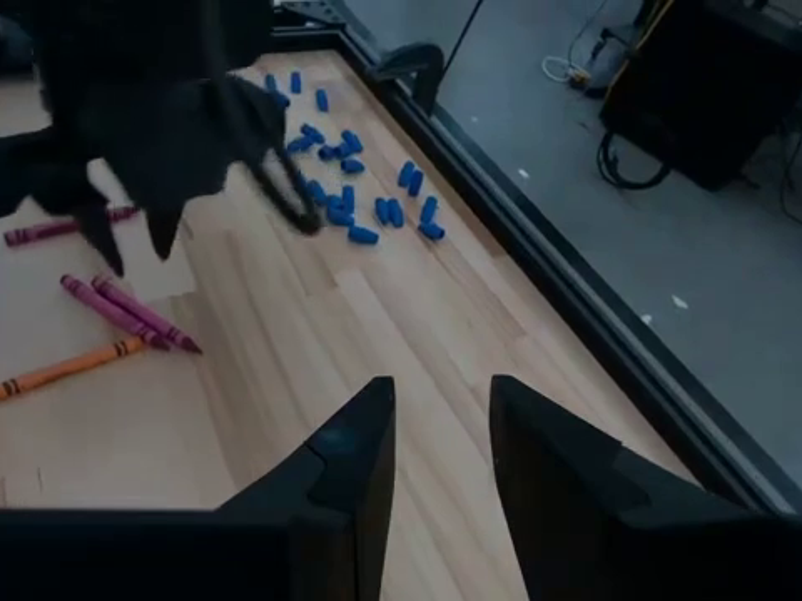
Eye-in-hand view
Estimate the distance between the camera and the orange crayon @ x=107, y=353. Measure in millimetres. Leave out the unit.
336
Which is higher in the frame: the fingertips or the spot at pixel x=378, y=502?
the fingertips
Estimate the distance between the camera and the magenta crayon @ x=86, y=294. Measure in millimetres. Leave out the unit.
357
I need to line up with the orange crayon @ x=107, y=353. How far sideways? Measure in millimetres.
185 left
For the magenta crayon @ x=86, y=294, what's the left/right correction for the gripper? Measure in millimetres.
211 left
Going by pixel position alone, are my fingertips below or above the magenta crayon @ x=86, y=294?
below
